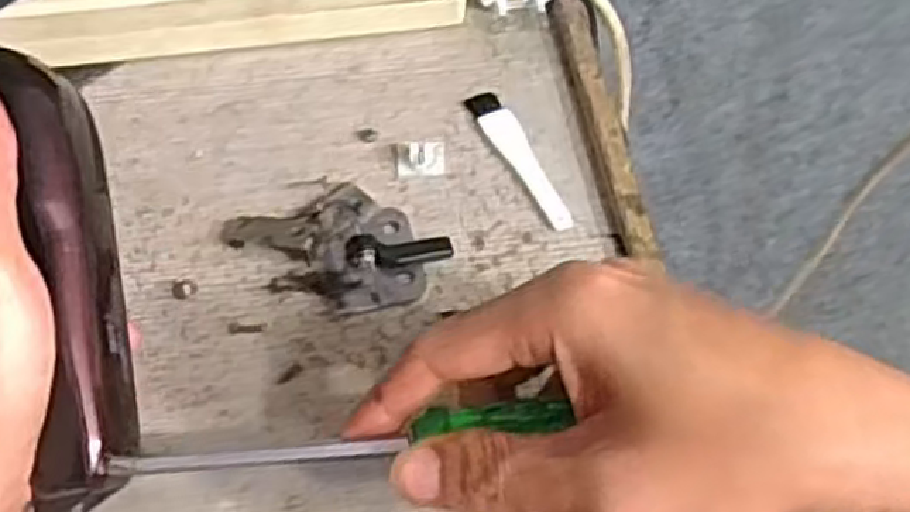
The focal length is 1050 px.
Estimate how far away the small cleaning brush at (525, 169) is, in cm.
45.4
